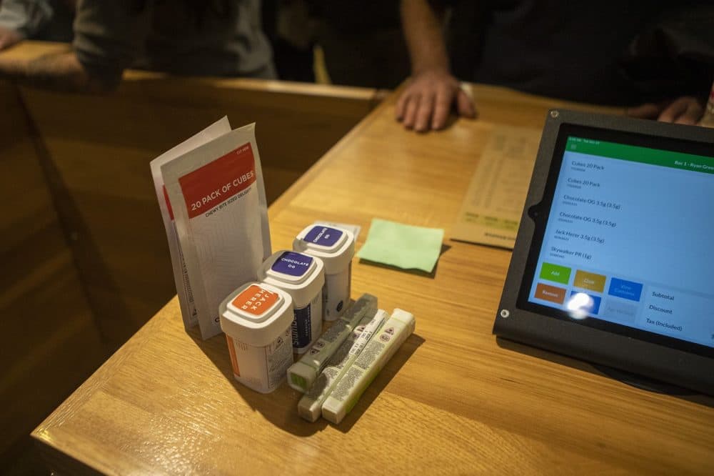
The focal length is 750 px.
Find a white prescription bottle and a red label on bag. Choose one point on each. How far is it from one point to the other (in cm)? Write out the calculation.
White prescription bottle: pixel (258, 334), depth: about 58.9 cm
Red label on bag: pixel (218, 181), depth: about 63.5 cm
Gap in the image plane: about 13.0 cm
Depth gap = 63.5 - 58.9 = 4.6 cm
Total distance = sqrt(gap in the image plane^2 + depth gap^2) = sqrt(13.0^2 + 4.6^2) = 13.8 cm
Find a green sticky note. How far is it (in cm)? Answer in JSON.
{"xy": [403, 245], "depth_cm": 81.6}
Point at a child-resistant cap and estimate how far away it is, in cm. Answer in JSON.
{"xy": [255, 313], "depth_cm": 59.6}
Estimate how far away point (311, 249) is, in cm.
67.4
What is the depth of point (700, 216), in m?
0.633
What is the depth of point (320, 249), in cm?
67.2
